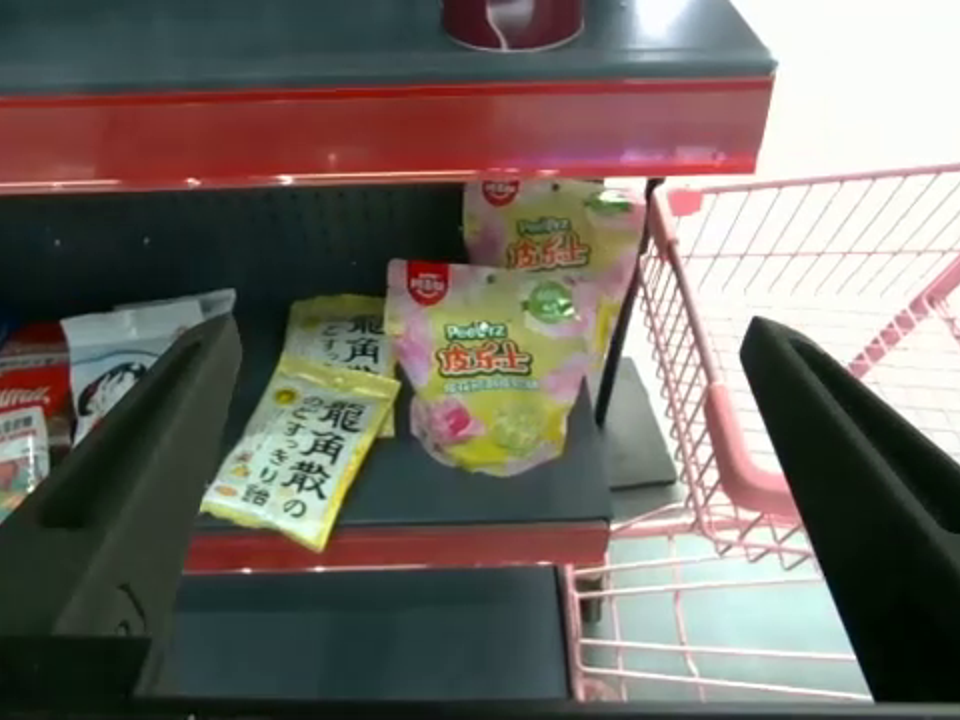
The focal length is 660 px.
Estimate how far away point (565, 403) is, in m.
0.582
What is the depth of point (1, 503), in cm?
61.4
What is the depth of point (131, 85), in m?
0.279
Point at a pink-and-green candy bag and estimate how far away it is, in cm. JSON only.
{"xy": [491, 361], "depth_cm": 55.6}
